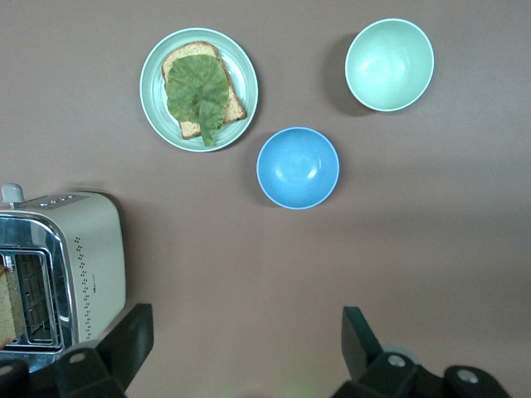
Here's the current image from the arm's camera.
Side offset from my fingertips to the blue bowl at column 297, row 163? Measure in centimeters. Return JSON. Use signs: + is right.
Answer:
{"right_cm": 6.1}
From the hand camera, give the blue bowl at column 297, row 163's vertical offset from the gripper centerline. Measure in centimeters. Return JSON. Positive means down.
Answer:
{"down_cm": -9.5}
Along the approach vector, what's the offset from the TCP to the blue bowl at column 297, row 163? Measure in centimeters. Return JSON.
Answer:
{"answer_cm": 41.2}
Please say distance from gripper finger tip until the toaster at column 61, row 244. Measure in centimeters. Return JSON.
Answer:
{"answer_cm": 38.6}
